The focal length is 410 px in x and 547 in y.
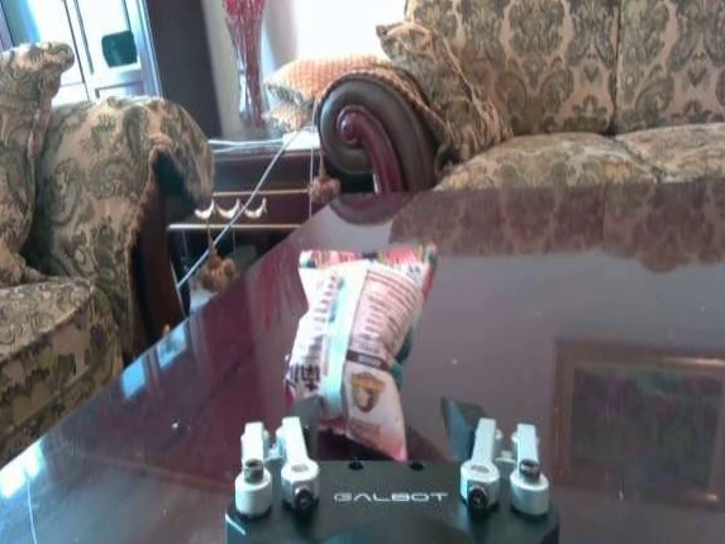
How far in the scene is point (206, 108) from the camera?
7.366 ft

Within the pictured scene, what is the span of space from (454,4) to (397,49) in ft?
1.520

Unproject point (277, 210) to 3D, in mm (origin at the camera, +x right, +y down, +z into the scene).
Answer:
(-278, -151, 1348)

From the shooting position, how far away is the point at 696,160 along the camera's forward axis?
0.914m

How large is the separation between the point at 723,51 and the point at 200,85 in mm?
2195

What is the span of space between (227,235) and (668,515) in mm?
1396

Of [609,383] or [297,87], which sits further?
[297,87]

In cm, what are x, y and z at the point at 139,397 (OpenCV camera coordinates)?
(-15.8, 6.7, 28.8)

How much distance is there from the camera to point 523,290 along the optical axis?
37.5 centimetres

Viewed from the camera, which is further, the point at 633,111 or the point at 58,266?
the point at 633,111

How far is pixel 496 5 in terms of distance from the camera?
1.481m

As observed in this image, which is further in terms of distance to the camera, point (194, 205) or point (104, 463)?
point (194, 205)

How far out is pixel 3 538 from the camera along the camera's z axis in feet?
0.658

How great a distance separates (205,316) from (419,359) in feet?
0.685

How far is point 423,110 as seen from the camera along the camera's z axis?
111.3cm

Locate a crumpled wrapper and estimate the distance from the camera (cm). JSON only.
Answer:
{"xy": [358, 356], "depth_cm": 21.6}

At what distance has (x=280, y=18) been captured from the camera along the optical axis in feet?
6.764

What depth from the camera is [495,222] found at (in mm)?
547
